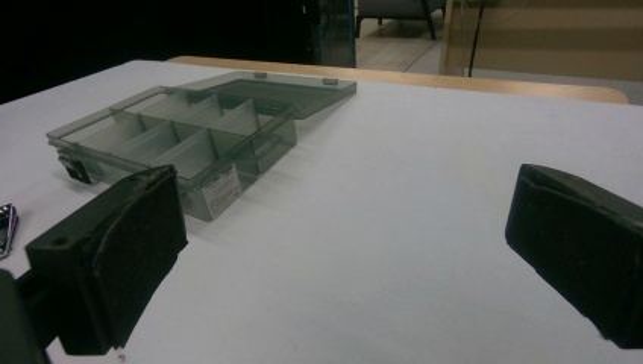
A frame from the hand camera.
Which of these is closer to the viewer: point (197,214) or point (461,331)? point (461,331)
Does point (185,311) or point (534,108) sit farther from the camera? point (534,108)
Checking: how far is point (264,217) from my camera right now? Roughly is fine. 25 centimetres
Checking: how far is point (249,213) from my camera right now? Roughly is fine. 25 centimetres
